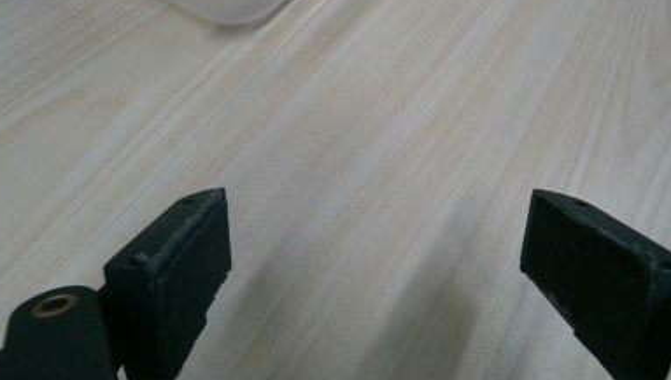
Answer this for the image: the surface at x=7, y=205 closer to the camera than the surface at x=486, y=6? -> yep
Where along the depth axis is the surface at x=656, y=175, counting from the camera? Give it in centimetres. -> 13.9
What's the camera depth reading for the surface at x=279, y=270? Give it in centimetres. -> 12.1
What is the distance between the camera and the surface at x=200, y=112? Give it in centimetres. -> 14.4
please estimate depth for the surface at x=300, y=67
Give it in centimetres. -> 15.5
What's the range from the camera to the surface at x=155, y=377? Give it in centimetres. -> 6.7
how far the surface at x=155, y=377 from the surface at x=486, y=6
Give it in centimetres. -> 19.0
